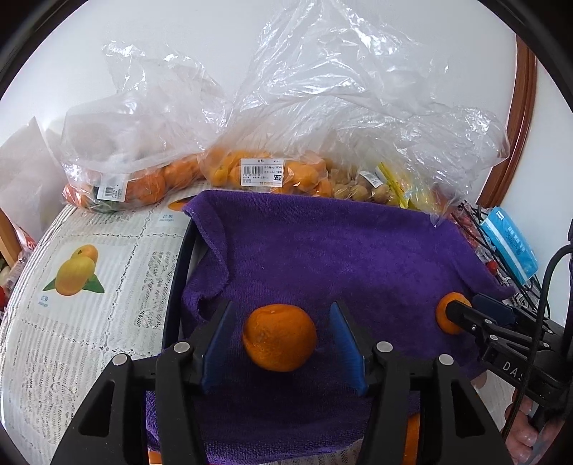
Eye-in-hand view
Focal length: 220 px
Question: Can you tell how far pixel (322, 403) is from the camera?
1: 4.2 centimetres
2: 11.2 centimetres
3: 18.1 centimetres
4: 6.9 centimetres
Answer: 2

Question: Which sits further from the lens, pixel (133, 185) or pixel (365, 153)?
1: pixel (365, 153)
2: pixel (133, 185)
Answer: 1

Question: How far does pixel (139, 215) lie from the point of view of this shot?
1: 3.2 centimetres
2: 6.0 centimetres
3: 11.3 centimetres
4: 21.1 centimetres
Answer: 4

